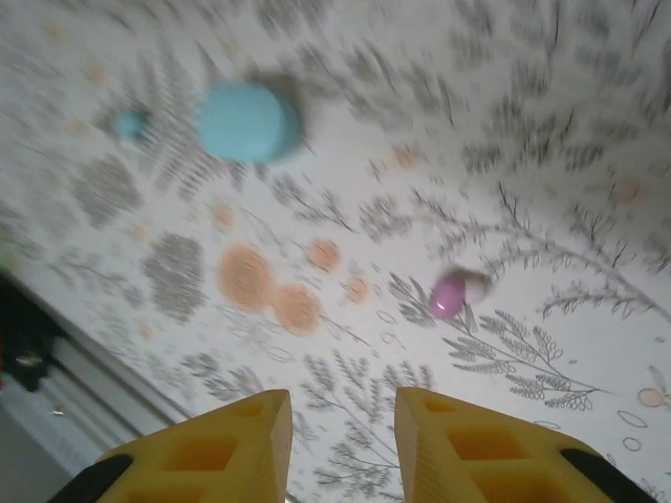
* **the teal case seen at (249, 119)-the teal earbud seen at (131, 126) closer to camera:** The teal case
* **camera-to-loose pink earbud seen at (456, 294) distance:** 20cm
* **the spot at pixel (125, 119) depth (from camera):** 27cm
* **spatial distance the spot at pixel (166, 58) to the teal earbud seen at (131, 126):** 5cm
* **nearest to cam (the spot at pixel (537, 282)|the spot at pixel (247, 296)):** The spot at pixel (537, 282)
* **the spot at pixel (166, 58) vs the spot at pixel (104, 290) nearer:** The spot at pixel (166, 58)
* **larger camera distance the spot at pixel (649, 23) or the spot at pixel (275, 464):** The spot at pixel (649, 23)
